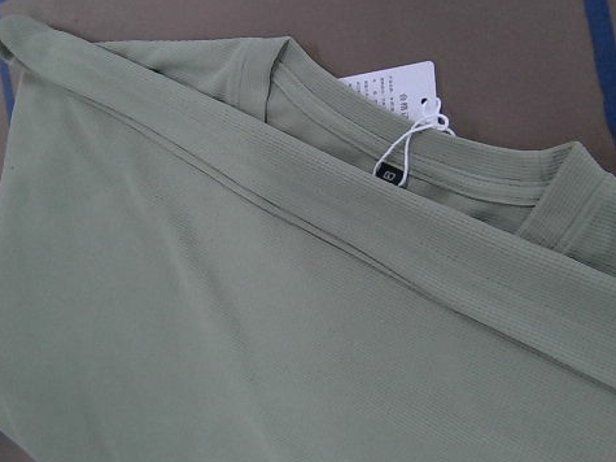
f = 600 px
Question: Please tell me the depth of the surface at 466,238 as seen from the camera. (Unit: cm) Just the number.
Answer: 29.9

Question: Can you tell me which is farther away, the surface at 497,130 or the surface at 219,327?
Answer: surface at 219,327

Question: What is the Euclidean distance between the surface at 180,57 and the surface at 466,238 (cm)? Just the number.
Answer: 20.3

